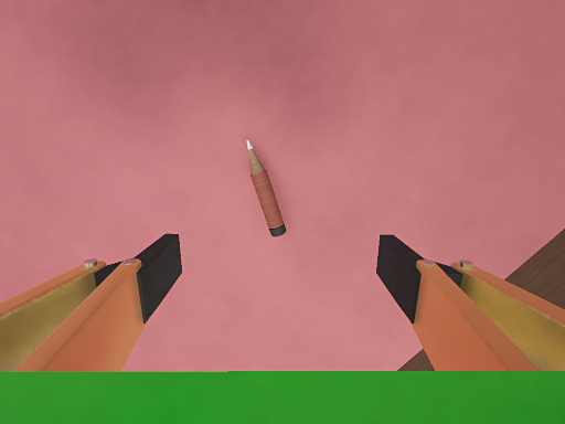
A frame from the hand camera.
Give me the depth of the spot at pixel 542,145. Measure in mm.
245 millimeters

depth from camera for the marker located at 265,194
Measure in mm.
241 millimeters

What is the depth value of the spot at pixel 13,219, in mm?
260 millimeters

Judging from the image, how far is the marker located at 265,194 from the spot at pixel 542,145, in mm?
240 millimeters

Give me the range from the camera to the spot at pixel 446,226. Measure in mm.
267 millimeters

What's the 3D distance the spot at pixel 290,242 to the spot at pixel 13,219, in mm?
251 millimeters

